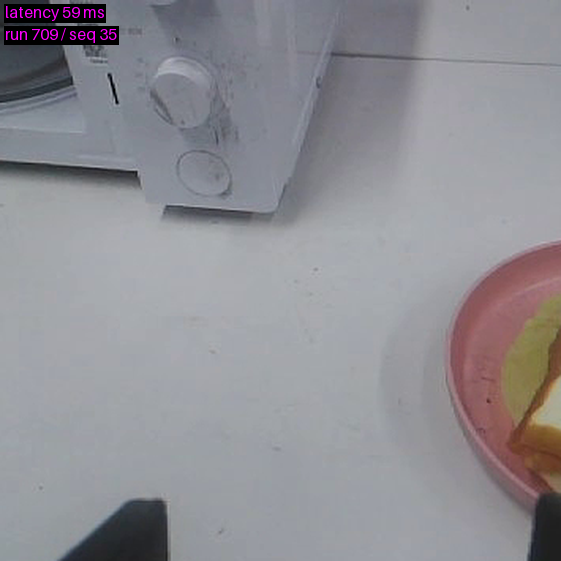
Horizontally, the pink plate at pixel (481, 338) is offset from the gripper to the right.
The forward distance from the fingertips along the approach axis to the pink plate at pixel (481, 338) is 33.8cm.
